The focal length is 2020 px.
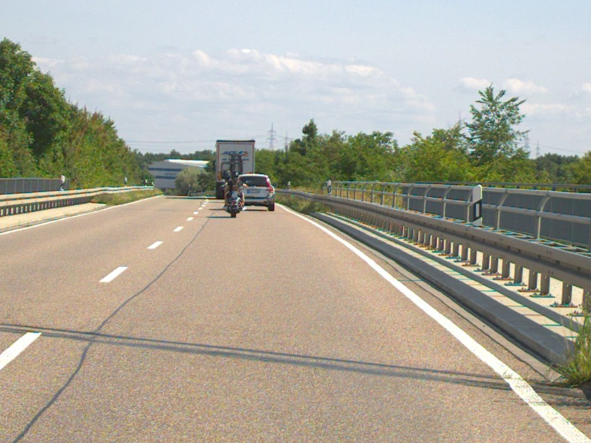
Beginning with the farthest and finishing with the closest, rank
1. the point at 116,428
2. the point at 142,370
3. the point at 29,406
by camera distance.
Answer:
the point at 142,370
the point at 29,406
the point at 116,428

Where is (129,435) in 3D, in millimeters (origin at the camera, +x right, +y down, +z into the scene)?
(-980, 1259, 11949)

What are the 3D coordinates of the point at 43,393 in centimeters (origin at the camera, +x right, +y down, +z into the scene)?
(-175, 119, 1404)

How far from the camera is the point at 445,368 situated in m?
15.8

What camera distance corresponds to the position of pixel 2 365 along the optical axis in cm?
1589

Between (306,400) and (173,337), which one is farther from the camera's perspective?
(173,337)

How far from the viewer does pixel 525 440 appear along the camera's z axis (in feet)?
38.6

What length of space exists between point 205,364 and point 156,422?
3.52m

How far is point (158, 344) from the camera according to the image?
1775 cm

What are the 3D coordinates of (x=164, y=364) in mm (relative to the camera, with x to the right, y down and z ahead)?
(-1042, 1132, 16080)

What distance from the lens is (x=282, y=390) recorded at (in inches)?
564

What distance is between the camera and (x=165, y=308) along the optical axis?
73.0ft

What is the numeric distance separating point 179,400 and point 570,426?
2.74 metres

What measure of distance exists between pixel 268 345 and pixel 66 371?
107 inches

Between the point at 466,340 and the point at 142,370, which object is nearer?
the point at 142,370

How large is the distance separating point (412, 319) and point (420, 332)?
169 cm

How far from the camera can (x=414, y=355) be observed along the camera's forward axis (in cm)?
1701

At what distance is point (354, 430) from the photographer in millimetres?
12272

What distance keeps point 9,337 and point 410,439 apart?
7.29 m

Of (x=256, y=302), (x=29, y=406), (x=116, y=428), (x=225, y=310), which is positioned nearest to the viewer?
(x=116, y=428)

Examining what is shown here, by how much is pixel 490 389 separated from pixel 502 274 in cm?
1432

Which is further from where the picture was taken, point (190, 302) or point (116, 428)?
point (190, 302)

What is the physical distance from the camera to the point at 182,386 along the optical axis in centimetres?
1450
